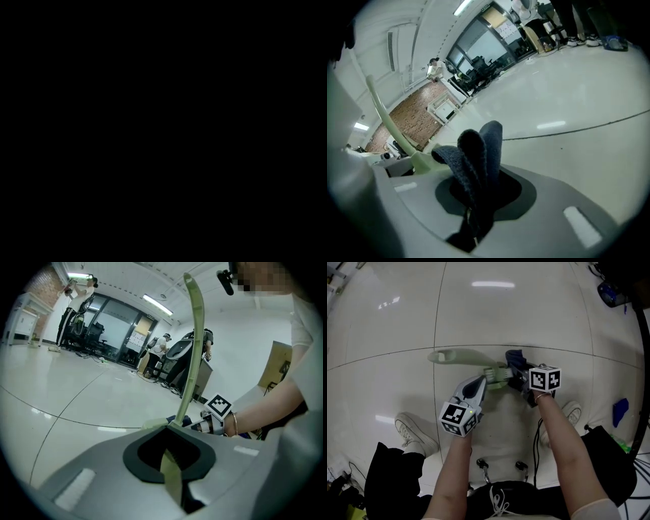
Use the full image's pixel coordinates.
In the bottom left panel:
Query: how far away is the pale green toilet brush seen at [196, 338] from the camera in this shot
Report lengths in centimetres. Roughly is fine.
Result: Approx. 11 cm.
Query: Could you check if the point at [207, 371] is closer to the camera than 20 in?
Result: No.
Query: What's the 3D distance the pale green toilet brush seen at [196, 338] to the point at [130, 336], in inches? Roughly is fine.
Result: Approx. 143 in.
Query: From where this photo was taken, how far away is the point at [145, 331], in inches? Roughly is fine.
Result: Approx. 112 in.
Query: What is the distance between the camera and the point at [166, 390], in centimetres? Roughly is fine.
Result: Approx. 126 cm.
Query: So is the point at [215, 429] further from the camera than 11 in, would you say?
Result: No.
